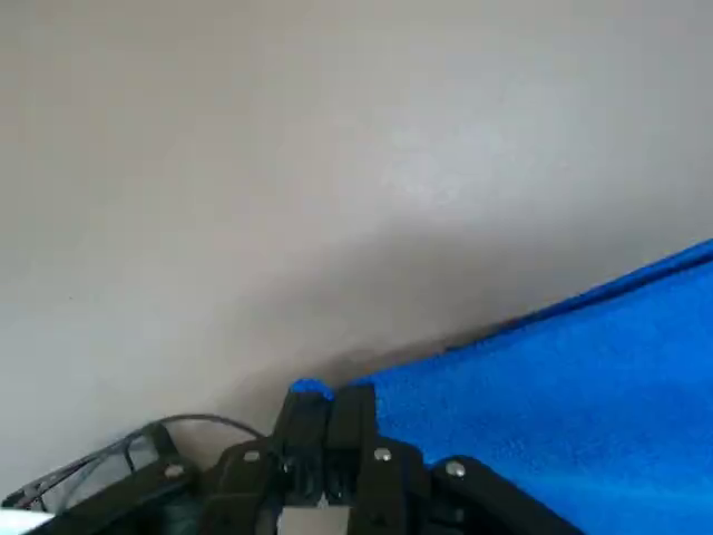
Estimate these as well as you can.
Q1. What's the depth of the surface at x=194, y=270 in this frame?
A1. The image puts the surface at x=194, y=270 at a depth of 25.2 cm.

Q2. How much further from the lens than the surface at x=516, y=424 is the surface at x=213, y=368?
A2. The surface at x=213, y=368 sits deeper in the scene than the surface at x=516, y=424, by 3.6 cm.

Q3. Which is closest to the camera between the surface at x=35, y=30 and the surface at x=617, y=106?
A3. Out of the surface at x=35, y=30 and the surface at x=617, y=106, closest to the camera is the surface at x=617, y=106.

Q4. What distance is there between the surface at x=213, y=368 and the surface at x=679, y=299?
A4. The vector from the surface at x=213, y=368 to the surface at x=679, y=299 has a length of 24.8 cm.

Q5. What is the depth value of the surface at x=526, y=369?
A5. Along the camera's viewing axis, the surface at x=526, y=369 is 21.6 cm out.

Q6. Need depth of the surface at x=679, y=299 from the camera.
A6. The surface at x=679, y=299 sits 20.1 cm from the camera.

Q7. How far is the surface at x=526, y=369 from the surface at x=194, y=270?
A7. The 3D distance between the surface at x=526, y=369 and the surface at x=194, y=270 comes to 19.1 cm.

